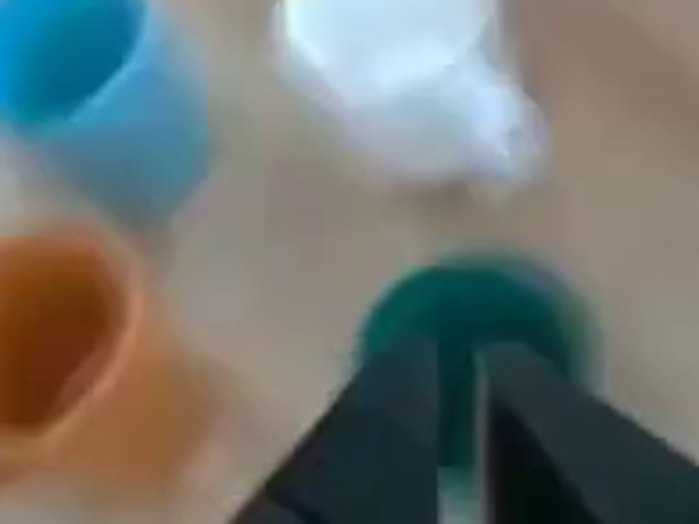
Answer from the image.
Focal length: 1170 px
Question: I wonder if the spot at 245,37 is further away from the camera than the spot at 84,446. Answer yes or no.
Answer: Yes.

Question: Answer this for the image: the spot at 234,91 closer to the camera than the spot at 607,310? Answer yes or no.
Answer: No.

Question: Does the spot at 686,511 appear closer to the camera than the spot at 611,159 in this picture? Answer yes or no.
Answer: Yes.

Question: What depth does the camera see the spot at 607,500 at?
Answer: Seen from the camera, the spot at 607,500 lies at a depth of 7.5cm.

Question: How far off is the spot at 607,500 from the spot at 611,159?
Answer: Measured point to point, the spot at 611,159 and the spot at 607,500 are 43.6cm apart.

